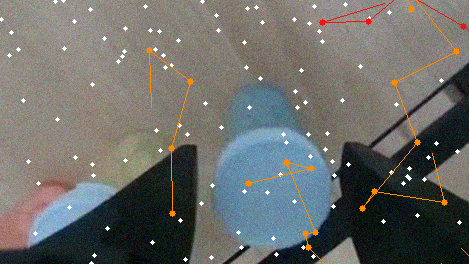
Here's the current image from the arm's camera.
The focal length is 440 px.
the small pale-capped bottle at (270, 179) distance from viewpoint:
3.6 inches.
